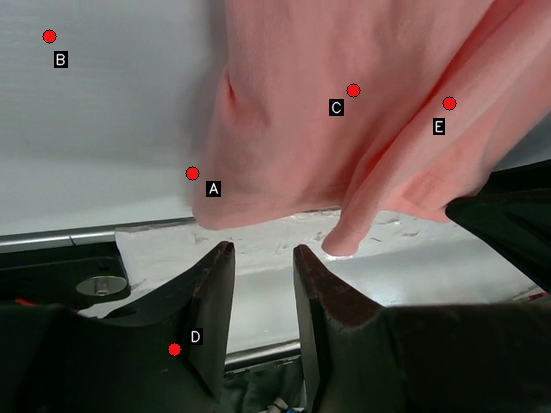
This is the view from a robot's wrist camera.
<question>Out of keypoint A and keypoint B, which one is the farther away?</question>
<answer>Keypoint A is further.</answer>
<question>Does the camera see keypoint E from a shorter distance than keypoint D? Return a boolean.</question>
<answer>False</answer>
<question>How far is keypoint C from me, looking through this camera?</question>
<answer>Somewhere near 5.5 inches.</answer>
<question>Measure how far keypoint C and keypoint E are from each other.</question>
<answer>It's about 1.5 inches.</answer>
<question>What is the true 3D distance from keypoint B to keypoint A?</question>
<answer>3.1 inches or so.</answer>
